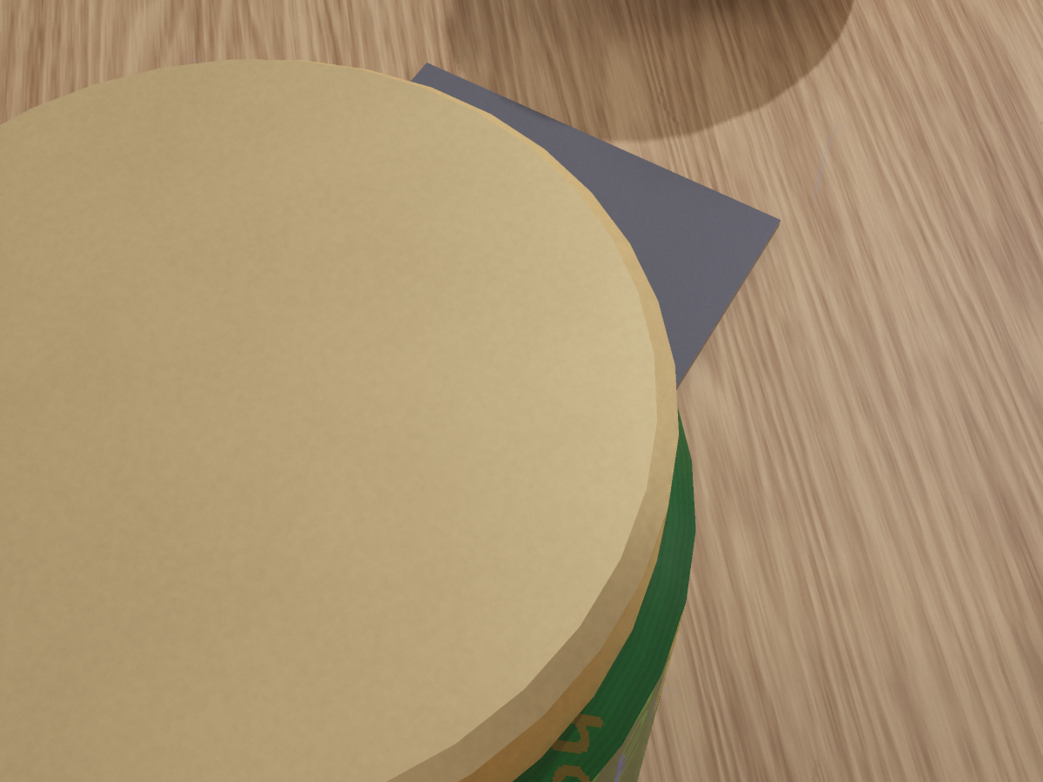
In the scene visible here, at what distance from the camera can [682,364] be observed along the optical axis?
10.13 inches

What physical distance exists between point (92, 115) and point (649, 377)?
6.0 cm

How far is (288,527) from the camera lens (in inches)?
4.30

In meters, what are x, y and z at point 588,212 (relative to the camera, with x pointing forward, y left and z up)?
(0.126, -0.006, 0.016)

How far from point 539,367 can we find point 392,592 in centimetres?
2.4

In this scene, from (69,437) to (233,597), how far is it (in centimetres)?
2.1

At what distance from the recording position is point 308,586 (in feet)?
0.350

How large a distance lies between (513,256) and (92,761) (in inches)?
2.16

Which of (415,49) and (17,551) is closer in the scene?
(17,551)

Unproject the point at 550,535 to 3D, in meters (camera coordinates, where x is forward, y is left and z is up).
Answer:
(0.109, -0.002, -0.011)

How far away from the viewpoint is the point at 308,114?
13.2 centimetres

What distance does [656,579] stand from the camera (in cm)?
12.5

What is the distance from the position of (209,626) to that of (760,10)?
0.791 ft

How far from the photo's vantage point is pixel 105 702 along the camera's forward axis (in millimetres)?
102

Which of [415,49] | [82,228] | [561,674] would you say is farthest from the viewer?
[415,49]

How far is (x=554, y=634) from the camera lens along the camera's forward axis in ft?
0.344

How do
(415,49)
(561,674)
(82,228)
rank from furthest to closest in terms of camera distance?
(415,49)
(82,228)
(561,674)

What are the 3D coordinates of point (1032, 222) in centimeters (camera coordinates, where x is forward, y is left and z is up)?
(27.8, -10.3, 3.4)

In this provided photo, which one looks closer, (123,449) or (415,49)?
(123,449)

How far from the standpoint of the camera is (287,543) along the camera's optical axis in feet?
0.356

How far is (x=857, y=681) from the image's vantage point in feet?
0.747

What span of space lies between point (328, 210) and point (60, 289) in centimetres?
2.5
